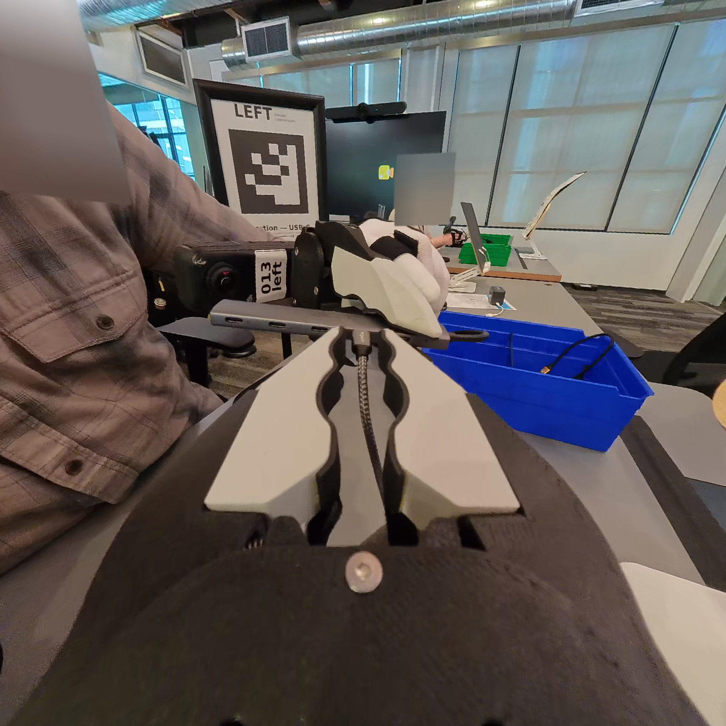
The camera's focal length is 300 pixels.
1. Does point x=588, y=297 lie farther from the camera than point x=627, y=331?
Yes
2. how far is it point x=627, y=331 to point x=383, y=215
2.70 m
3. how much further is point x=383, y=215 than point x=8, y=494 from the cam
1.58 m
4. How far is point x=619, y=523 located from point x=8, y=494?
0.55 m
